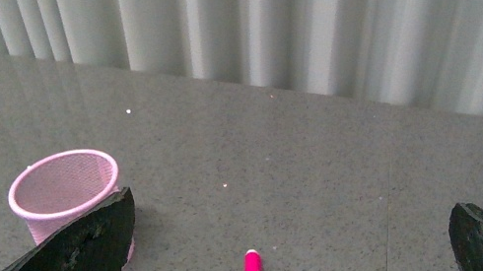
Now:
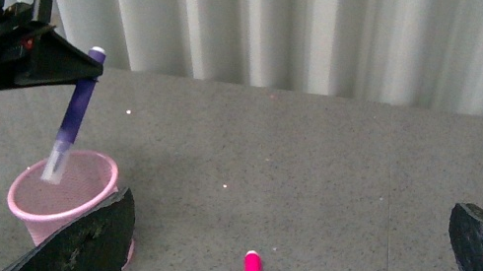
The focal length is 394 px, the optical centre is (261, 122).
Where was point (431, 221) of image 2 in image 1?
[430, 220]
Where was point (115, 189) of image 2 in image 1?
[116, 189]
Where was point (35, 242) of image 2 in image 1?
[36, 242]
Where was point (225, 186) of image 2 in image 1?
[225, 185]
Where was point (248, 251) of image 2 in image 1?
[249, 250]
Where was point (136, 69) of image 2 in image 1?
[136, 68]
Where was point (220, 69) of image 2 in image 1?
[220, 69]
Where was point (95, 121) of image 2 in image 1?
[95, 121]
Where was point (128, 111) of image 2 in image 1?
[128, 111]
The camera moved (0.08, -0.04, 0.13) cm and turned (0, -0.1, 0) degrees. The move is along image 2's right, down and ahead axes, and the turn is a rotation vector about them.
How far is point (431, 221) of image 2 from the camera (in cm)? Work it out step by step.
Same point in image 1: (430, 220)
Lens distortion: small
Corrected for the turn = (430, 220) rotated by (0, 0.1, 0) degrees = (431, 220)
Disparity in y = 220 - 221 = -1 px, too small to triangulate
Depth by eye ≈ 42.7 cm
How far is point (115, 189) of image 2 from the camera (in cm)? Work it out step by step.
Same point in image 1: (116, 189)
Lens distortion: small
Corrected for the turn = (116, 189) rotated by (0, 0.1, 0) degrees = (117, 189)
Disparity in x = 117 - 115 = 2 px, too small to triangulate
Depth by eye ≈ 34.7 cm
